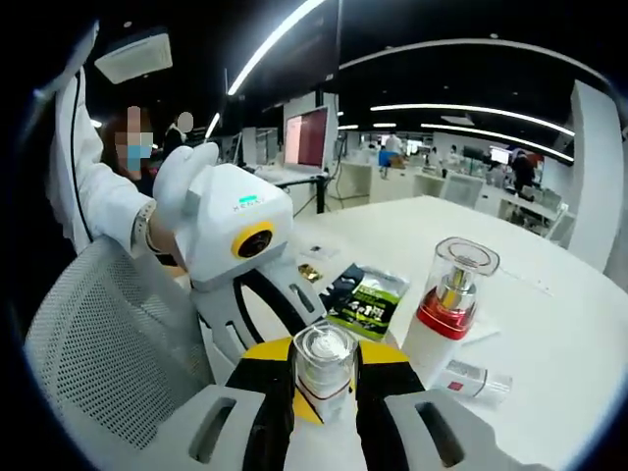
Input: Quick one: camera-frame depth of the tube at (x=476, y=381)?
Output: 13.5 centimeters
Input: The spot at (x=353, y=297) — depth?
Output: 31.3 centimeters
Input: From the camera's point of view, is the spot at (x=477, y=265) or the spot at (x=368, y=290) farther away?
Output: The spot at (x=368, y=290)
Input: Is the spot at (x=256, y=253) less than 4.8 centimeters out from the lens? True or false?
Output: False
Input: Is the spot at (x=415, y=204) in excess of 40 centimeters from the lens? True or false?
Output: True
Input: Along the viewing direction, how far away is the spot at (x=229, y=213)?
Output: 8.9 centimeters
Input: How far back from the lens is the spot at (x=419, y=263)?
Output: 41.0 centimeters
